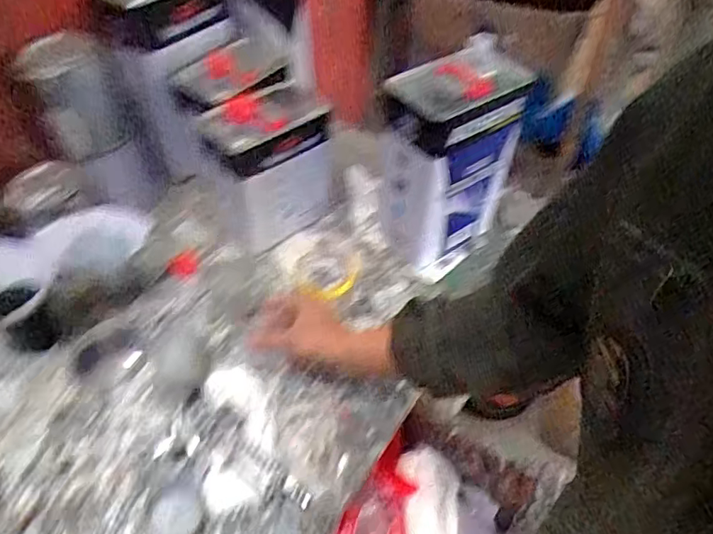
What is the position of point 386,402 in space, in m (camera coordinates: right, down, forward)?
(0.036, 0.163, 0.662)

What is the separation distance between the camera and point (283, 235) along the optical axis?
83.6 centimetres

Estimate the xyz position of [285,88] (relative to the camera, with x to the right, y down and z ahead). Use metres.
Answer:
(-0.105, -0.265, 0.814)

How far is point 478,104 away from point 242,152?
0.966ft

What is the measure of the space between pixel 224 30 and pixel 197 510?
67.6cm

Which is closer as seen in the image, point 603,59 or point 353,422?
point 353,422

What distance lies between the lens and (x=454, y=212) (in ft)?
2.462

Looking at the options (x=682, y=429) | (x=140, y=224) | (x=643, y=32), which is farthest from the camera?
(x=643, y=32)

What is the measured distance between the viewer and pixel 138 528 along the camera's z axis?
55.8 centimetres

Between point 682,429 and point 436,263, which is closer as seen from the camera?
point 682,429

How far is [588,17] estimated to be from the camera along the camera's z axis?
0.958 metres

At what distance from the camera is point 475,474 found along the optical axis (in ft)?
2.471

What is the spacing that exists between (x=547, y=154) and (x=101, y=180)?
0.841m

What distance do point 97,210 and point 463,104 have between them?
0.482 meters

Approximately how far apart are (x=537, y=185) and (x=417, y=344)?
74.8 centimetres

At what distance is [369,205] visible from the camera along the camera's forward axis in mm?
867

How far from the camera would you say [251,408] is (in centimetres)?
62.5

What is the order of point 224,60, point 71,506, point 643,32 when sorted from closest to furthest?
point 71,506, point 224,60, point 643,32

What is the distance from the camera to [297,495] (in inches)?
22.61

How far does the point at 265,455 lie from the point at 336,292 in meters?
0.257

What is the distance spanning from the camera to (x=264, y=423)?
61.9 cm

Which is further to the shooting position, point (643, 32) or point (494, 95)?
point (643, 32)

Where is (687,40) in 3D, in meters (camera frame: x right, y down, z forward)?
(0.879, -0.601, 1.460)
